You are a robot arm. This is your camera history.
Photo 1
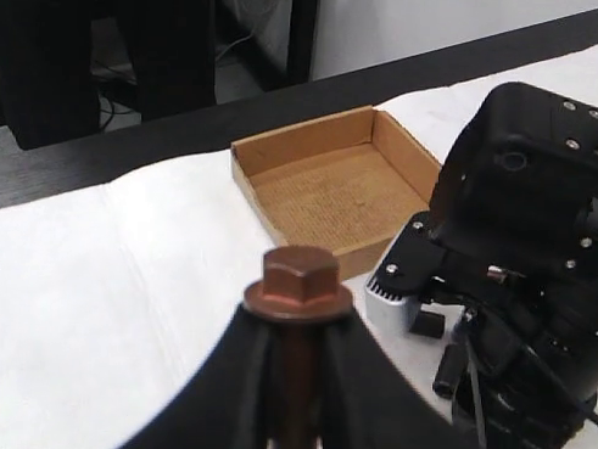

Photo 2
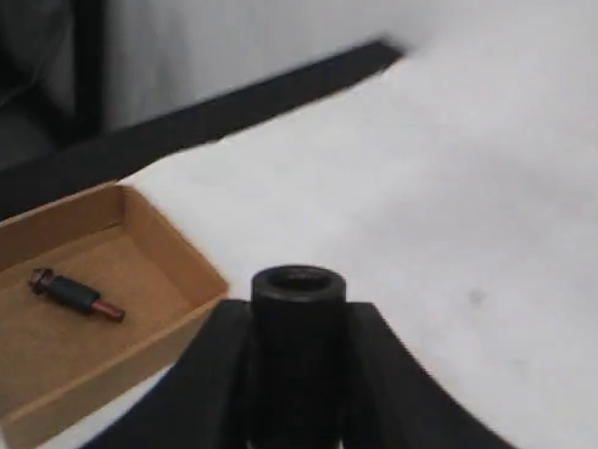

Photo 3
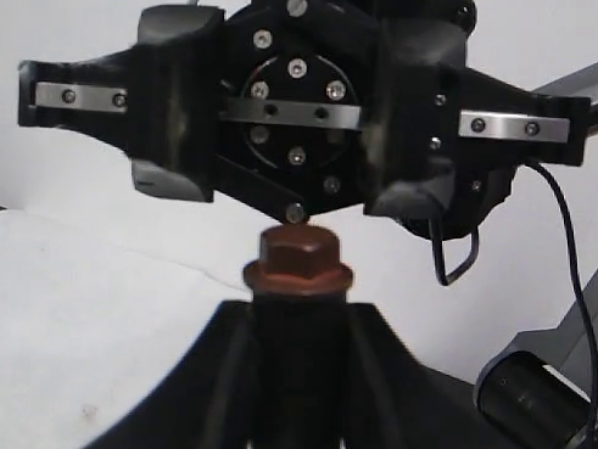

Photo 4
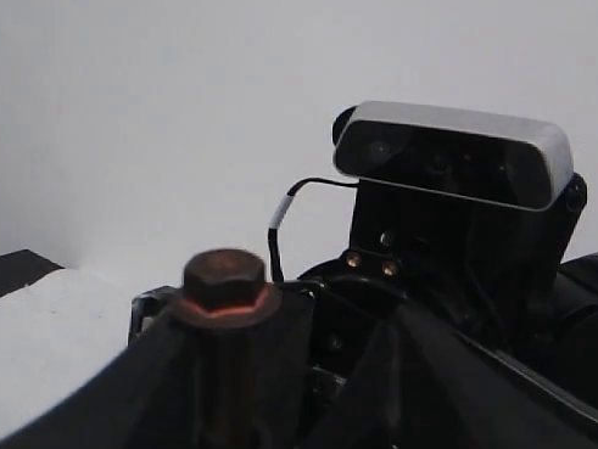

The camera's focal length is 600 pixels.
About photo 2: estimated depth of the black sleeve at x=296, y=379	106 mm
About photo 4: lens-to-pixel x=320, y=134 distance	696 mm
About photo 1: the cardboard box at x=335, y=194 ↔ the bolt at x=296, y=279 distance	447 mm
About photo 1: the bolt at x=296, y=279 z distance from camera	106 mm
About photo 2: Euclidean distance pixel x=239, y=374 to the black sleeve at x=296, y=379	13 mm
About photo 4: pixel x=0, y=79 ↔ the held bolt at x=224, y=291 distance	804 mm
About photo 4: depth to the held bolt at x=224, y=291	106 mm
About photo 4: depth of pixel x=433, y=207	210 mm
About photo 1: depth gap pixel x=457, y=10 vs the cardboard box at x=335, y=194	618 mm
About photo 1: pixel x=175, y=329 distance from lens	443 mm
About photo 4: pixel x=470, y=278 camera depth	218 mm
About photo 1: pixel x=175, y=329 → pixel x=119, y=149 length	220 mm
